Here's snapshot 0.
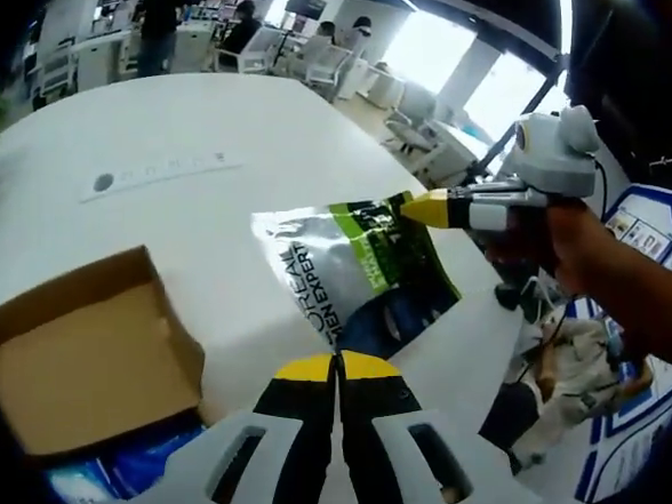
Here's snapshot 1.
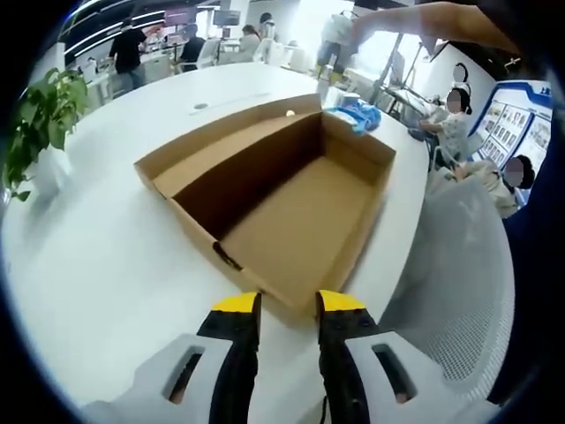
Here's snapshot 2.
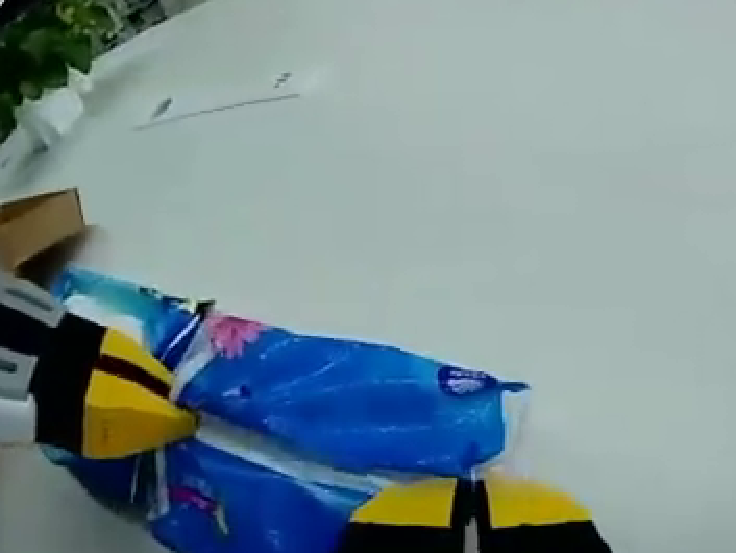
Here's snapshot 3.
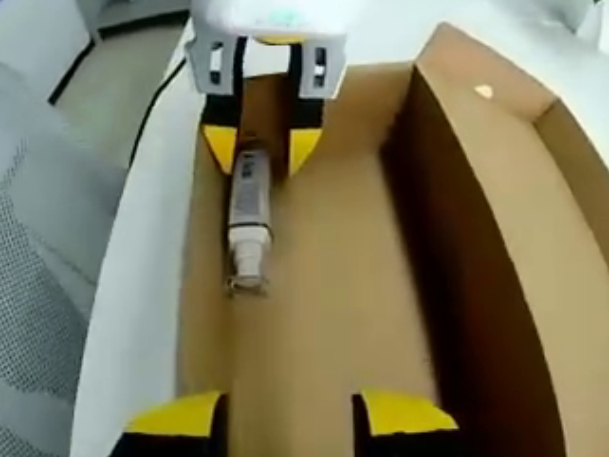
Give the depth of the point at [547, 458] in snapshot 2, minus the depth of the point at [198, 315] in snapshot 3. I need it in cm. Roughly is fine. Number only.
-5
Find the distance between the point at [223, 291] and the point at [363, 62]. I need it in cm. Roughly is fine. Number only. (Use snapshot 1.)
467
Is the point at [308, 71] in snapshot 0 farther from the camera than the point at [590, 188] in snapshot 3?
Yes
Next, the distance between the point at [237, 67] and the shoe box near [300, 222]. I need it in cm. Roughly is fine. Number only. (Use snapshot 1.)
104
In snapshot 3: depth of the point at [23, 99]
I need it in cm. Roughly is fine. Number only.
26
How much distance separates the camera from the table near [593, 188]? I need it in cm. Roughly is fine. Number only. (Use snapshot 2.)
21
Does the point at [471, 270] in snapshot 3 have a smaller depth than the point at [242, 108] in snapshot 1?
Yes
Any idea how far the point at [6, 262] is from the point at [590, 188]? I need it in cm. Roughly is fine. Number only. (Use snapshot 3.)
46
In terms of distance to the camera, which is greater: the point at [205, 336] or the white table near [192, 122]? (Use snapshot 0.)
white table near [192, 122]
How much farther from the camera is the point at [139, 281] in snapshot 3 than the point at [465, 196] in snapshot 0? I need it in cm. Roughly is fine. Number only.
11
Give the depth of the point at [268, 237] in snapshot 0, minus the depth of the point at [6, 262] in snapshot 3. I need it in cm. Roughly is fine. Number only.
-9
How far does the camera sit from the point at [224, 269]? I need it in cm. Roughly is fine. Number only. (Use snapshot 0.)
25
